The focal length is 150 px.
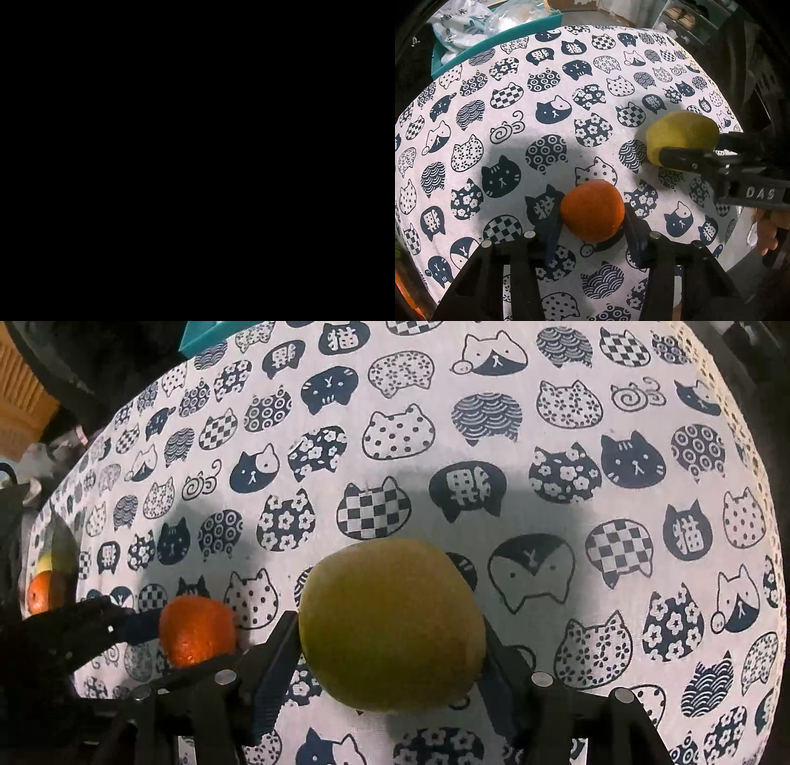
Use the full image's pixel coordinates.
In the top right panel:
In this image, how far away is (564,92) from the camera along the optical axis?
15.9 cm

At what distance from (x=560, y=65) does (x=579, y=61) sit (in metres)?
0.028

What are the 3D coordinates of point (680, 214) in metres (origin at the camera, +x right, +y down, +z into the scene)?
(0.099, 0.053, 0.141)

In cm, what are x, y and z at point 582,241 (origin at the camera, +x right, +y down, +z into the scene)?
(-0.8, 6.5, 12.2)

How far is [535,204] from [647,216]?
0.107 meters

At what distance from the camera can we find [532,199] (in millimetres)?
124

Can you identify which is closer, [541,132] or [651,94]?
[541,132]

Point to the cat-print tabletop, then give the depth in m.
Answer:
(542, 81), 0.154 m

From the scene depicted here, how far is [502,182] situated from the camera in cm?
12.0

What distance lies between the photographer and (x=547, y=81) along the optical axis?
0.513 ft

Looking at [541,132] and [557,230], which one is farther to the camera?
[541,132]

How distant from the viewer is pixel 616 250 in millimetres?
123

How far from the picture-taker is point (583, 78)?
0.170 m

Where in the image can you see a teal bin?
(498, 42)

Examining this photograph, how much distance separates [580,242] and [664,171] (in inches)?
4.63

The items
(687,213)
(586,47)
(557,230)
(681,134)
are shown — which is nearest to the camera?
(557,230)

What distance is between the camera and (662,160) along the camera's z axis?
0.398 ft

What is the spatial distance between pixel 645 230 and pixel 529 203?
0.316 feet

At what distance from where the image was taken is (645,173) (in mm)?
154
